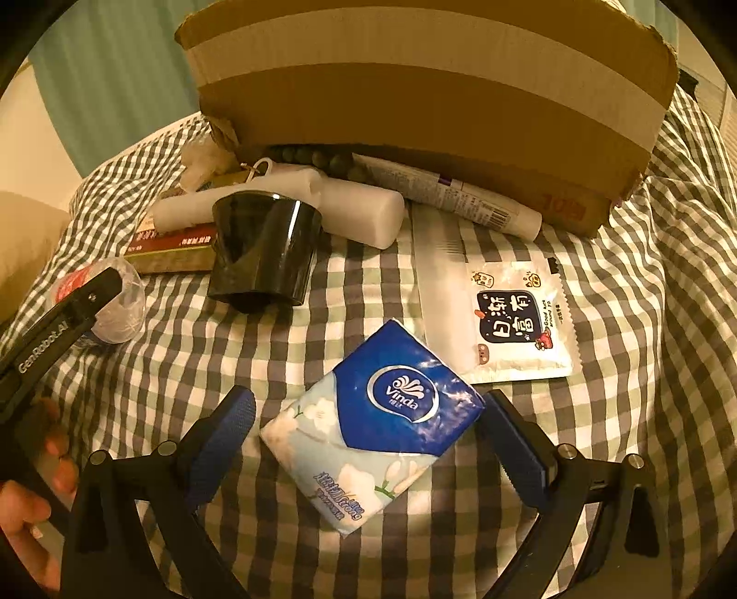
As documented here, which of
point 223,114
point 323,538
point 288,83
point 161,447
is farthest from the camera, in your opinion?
point 223,114

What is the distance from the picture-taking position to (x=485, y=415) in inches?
3.87

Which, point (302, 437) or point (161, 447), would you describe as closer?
point (161, 447)

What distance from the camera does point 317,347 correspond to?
13.2 centimetres

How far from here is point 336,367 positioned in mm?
107

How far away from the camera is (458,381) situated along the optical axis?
0.098 m

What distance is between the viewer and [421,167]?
0.140 metres

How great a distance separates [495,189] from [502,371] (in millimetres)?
99

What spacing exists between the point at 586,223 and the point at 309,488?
204 mm

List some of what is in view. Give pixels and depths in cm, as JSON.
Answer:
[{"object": "taped brown cardboard box", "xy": [429, 92], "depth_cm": 9.9}, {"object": "glossy black cup", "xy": [265, 251], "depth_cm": 11.3}, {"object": "white snack sachet", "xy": [521, 318], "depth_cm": 12.0}]

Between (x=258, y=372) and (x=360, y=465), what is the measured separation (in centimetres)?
6.9

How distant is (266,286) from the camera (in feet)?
0.362

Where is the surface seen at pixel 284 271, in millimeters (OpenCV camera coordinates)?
(-34, -16, 113)

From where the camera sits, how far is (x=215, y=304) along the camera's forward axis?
0.504 ft

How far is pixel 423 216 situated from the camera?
0.163 m

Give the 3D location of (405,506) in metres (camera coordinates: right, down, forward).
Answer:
(0.014, 0.076, 0.090)

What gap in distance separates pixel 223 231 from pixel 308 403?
0.095 meters

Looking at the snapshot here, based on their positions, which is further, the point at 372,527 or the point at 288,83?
the point at 288,83
